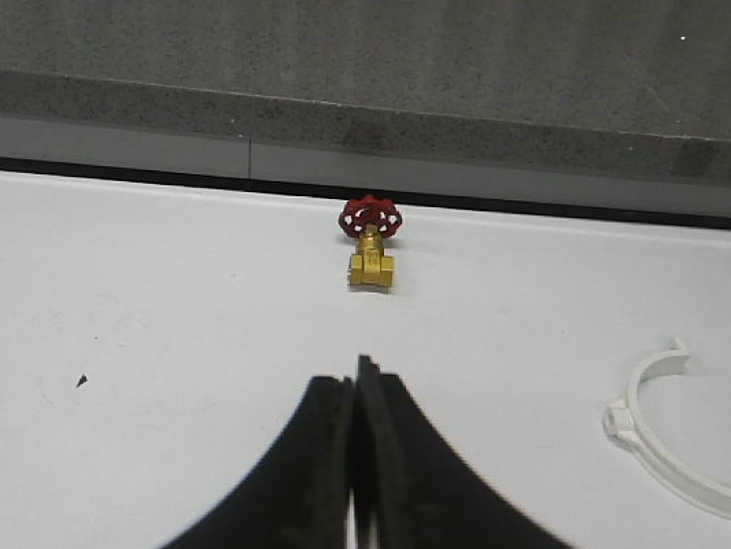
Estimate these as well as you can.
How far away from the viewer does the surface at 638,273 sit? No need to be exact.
23 inches.
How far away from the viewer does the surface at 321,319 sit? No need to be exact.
19 inches.
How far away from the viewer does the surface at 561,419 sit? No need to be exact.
18 inches.
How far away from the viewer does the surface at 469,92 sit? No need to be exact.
23 inches.
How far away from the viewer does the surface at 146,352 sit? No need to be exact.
18 inches.
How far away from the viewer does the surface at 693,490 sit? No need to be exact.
16 inches.
